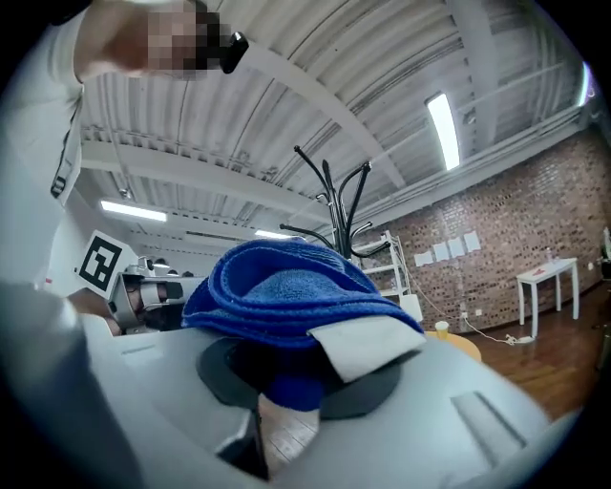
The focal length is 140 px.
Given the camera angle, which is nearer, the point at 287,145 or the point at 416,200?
the point at 287,145

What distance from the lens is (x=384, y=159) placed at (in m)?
1.506

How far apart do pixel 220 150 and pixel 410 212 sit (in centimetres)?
302.8

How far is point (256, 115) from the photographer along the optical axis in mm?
1111

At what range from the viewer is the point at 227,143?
1356 mm

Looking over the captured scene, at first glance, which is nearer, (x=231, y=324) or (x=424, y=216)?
(x=231, y=324)

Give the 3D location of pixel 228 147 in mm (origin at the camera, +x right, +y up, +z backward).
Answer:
(-916, 1111, -1412)

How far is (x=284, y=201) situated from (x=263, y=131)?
3.500ft

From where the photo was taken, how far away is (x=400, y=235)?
7.587 ft

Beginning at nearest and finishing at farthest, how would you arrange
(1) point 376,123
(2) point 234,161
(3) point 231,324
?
(3) point 231,324 → (1) point 376,123 → (2) point 234,161

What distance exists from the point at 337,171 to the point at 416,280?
2.155 metres

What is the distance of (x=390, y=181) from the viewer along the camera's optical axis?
2.250m

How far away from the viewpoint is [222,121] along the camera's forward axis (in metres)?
1.095

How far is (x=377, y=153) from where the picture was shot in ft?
4.692

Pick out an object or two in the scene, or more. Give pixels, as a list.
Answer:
- wall papers (446,251)

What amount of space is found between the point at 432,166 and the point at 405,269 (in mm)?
1827

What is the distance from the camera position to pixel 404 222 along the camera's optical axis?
2.280 meters

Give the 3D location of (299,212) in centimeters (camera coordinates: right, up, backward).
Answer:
(-11.3, 48.2, -237.8)
